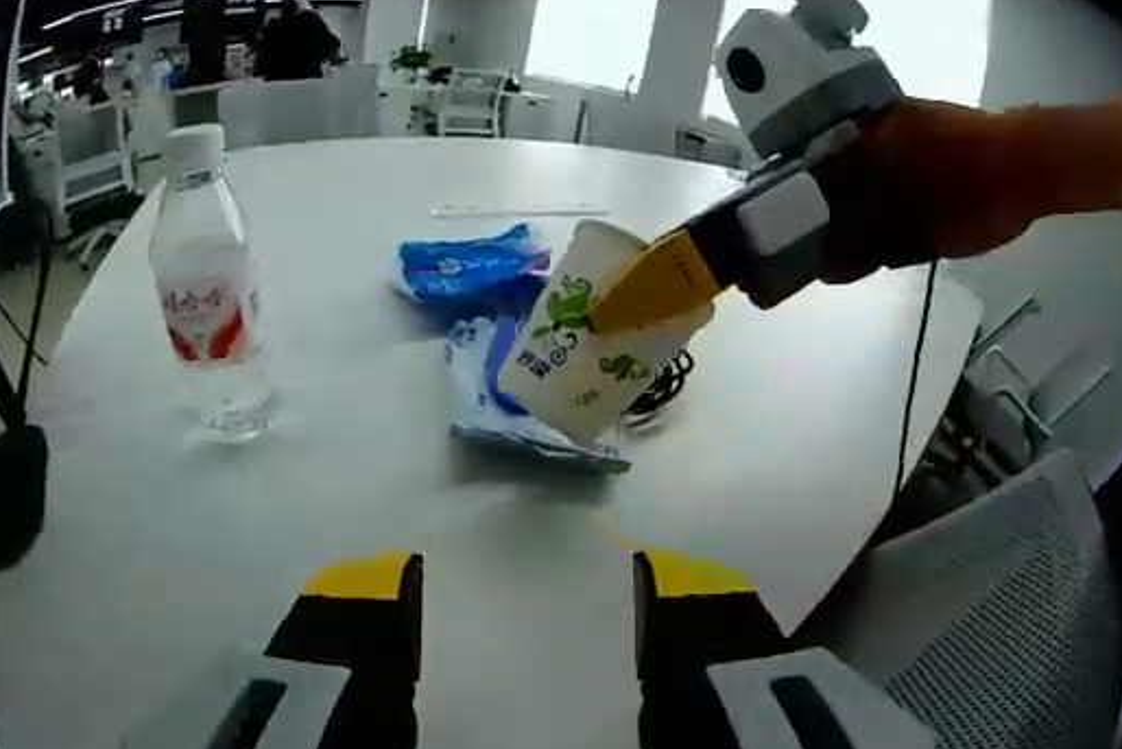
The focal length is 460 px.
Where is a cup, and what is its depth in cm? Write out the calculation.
Location: (575, 378)
Endpoints: (544, 291), (648, 385)
Size in pixels = √((648 − 544)² + (385 − 291)²) = 140 px
Real size ≈ 5.7 cm
Distance = focal length × real size / size in pixels = 460 × 5.7 / 140 = 18.7 cm
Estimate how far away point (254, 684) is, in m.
0.05
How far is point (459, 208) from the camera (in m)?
0.62
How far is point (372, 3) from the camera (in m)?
4.18
